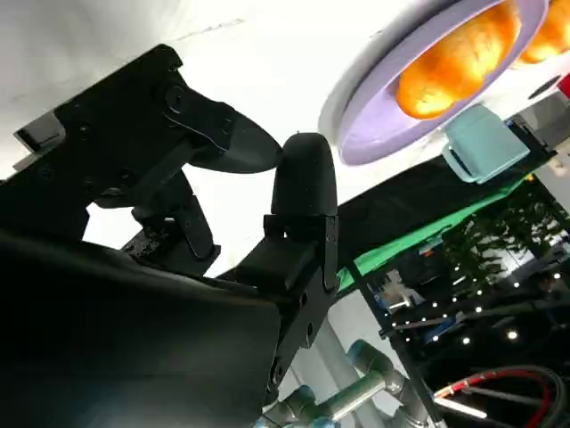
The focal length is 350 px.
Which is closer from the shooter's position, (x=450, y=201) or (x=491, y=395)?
(x=450, y=201)

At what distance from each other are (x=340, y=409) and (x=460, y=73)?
1.208 meters

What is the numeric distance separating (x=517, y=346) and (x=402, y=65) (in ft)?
17.991

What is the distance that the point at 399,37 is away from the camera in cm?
24.0

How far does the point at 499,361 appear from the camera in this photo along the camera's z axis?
462.0 cm

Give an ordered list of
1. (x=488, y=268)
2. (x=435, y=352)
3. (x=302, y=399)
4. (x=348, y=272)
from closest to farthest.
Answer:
(x=348, y=272) → (x=302, y=399) → (x=488, y=268) → (x=435, y=352)

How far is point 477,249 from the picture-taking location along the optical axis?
3.899m

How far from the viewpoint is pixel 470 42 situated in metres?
0.230

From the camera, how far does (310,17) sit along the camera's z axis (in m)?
0.182

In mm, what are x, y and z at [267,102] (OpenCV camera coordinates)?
(-12, -76, 231)

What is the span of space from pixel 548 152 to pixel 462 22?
1.050 metres

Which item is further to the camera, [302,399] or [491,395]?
[491,395]

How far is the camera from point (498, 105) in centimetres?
57.5

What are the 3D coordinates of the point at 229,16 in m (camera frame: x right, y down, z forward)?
(-0.025, -0.091, 0.156)

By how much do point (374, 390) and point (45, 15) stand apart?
4.607ft

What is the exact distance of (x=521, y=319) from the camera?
14.650 feet

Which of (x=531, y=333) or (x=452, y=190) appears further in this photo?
(x=531, y=333)

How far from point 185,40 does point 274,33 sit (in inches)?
1.91

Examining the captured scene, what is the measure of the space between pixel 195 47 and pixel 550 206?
14.790 ft

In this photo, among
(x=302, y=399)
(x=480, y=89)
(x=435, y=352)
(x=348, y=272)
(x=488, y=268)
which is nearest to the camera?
(x=480, y=89)

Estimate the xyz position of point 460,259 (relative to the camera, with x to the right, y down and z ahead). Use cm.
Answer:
(196.5, 47.8, 388.9)

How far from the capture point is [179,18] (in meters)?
0.144

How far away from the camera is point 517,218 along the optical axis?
12.497ft
